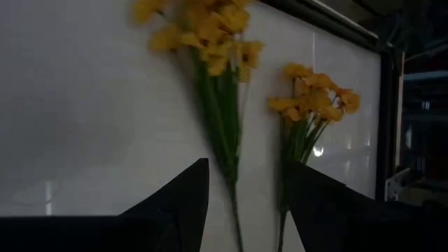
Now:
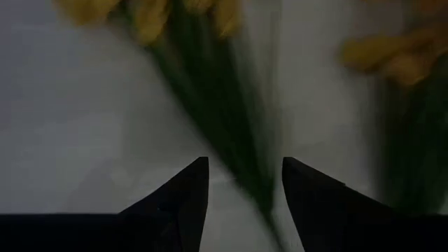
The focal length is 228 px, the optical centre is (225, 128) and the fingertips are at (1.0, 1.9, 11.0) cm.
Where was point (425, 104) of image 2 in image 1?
[298, 131]
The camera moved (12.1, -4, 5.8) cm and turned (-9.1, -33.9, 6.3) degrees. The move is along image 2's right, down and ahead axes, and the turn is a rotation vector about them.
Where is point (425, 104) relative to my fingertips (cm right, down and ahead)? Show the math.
Match in image 1: (298, 131)
Lens distortion: small
Without the rotation = (298, 131) rotated by (9.1, 33.9, -6.3) degrees = (514, 62)
Shift in x = 514 - 425 = 89 px
Pixels from centre = 514 - 225 = 289 px
Depth = (focal length · move right - pixels from centre · move ahead) / shift = (228 · 12.1 - 289 · 5.8) / 89 = (2758.8 - 1676.2) / 89 = 1082.6 / 89 = 12.2 cm
Right of the camera ≈ 10.9 cm
Down from the camera ≈ -1.3 cm
From the fingertips = (right, down, depth) - fingertips = (10.9, -1.3, 12.2) - (1.0, 1.9, 11.0) = (9.9, -3.2, 1.2) cm
Would the fingertips close on that exact spot? no
